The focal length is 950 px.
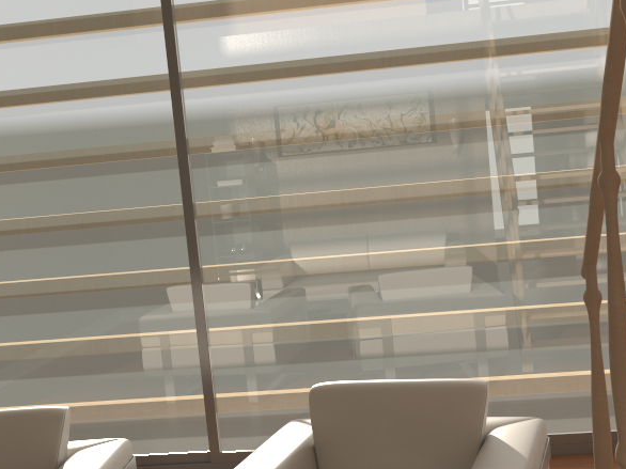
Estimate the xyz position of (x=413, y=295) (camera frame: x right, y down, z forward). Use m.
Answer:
(0.47, 0.28, 4.36)

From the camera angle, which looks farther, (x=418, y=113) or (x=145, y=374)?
(x=145, y=374)

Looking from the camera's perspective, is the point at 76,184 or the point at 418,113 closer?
the point at 418,113

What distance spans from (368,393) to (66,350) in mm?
2168

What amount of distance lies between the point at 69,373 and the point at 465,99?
2.31 m

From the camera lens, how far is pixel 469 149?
14.0 ft

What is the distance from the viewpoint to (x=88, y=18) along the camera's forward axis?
450 cm

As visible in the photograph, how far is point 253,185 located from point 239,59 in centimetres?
58

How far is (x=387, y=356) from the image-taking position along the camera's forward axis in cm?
441

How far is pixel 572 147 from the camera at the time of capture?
13.8 ft

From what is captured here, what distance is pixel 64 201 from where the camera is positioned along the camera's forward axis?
15.1 ft

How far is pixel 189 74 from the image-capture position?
4422 millimetres

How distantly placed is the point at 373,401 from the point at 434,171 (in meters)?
1.59

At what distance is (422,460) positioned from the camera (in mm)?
2887

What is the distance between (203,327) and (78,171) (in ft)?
3.13

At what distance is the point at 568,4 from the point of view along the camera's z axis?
414cm

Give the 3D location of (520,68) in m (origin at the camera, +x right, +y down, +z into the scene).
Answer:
(0.93, -0.74, 4.20)

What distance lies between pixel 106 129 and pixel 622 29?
3.12m

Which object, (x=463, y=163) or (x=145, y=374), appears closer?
(x=463, y=163)

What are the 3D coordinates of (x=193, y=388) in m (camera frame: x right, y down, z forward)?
(-0.57, 0.74, 4.59)

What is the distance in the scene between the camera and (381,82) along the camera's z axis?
4.29 m
